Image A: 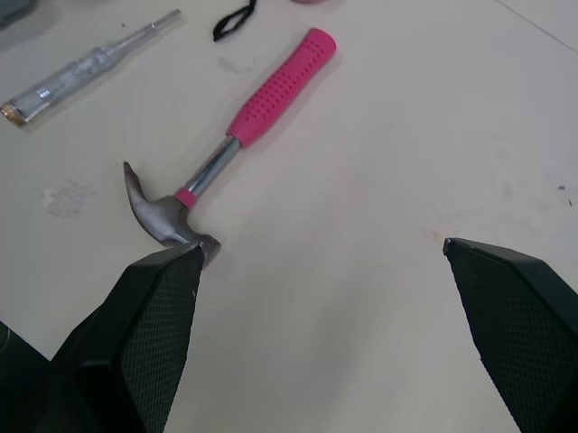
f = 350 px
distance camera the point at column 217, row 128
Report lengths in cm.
About 22.9 centimetres.
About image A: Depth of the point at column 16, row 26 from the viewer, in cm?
It's 22.8 centimetres away.
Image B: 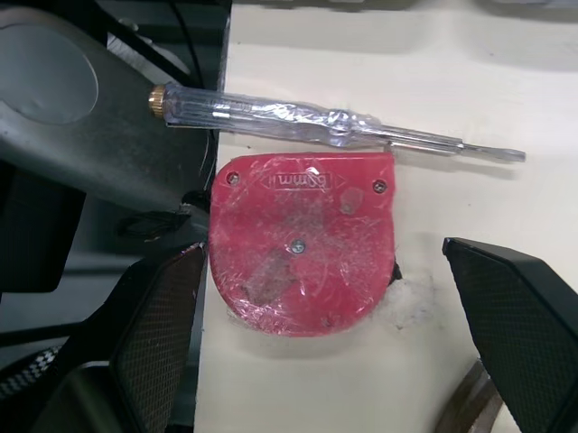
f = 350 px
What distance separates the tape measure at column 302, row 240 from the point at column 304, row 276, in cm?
I'd say 1.1 centimetres.
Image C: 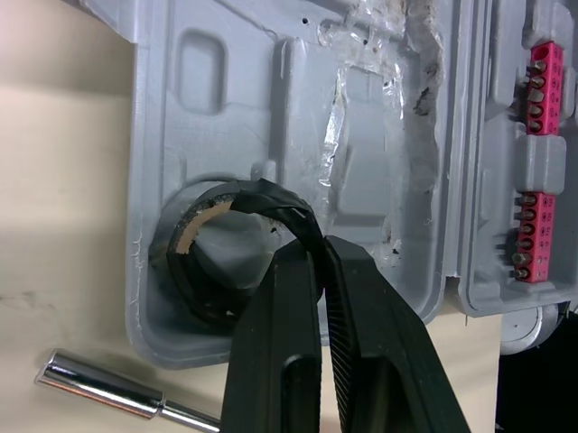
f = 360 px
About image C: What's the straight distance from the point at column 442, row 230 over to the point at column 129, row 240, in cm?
They're about 11.7 centimetres apart.
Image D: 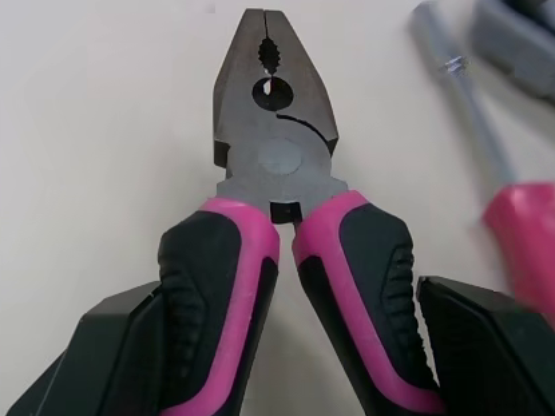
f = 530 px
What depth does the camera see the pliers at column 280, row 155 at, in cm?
Looks like 11.0 centimetres.
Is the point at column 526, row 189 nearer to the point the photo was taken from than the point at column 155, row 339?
No.
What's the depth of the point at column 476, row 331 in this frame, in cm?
Looks like 7.1 centimetres.
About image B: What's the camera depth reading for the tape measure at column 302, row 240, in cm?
The tape measure at column 302, row 240 sits about 10.3 centimetres away.
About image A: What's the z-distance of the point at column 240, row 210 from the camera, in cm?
I'd estimate 21.5 centimetres.
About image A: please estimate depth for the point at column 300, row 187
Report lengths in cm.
Close to 22.3 centimetres.
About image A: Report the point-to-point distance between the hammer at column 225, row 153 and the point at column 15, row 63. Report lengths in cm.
Roughly 14.8 centimetres in a straight line.
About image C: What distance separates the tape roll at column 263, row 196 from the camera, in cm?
9.1 centimetres, roughly.
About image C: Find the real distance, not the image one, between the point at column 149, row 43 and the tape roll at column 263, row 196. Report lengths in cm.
Estimated: 4.9 centimetres.
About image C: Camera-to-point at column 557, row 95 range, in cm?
I'd say 16.0 centimetres.
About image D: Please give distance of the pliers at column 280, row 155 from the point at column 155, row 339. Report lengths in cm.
~5.1 centimetres
